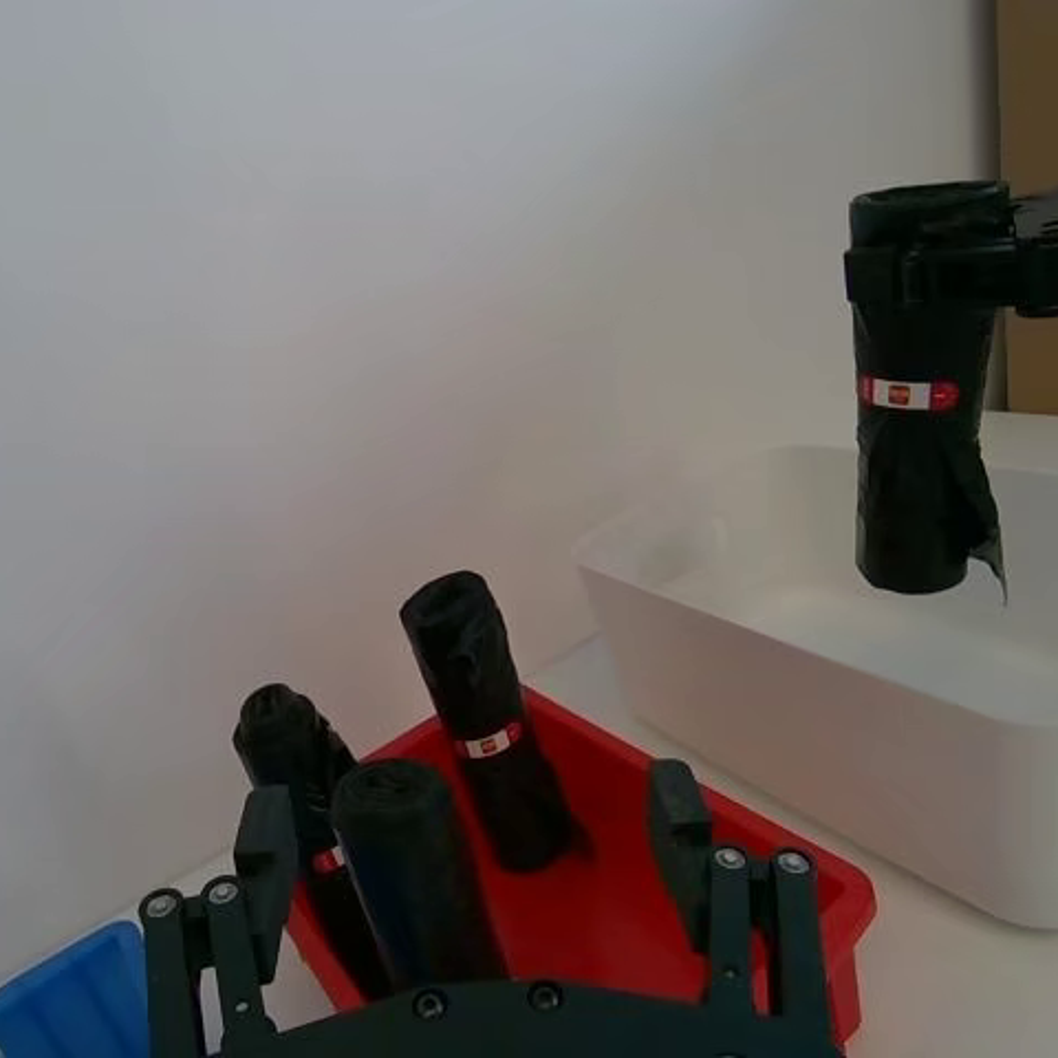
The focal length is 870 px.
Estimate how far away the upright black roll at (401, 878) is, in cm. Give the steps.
Physical span ≈ 3.9 cm
Endpoints: (357, 892), (472, 857)
Span in the image = √((472 - 357)² + (892 - 857)²) = 120 px
Distance from the camera = focal length · physical span / span in the image = 870 · 3.9 / 120 = 28.3 cm
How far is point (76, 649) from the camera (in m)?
0.46
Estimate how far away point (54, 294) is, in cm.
43.8
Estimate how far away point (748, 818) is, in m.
0.35
